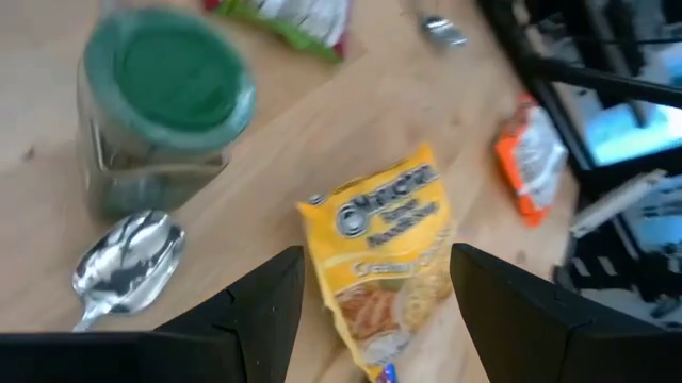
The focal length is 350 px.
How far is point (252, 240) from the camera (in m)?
0.211
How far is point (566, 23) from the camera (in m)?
0.718
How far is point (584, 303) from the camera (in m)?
0.066
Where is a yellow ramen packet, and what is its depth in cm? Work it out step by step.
Position in the image: (379, 222)
Opposite edges: (355, 180), (423, 325)
Size in pixels = sqrt((423 - 355)^2 + (325 - 180)^2) = 160 px
Physical size: about 10.8 cm
Distance from the camera = focal length * physical size / size in pixels = 350 * 10.8 / 160 = 23.6 cm
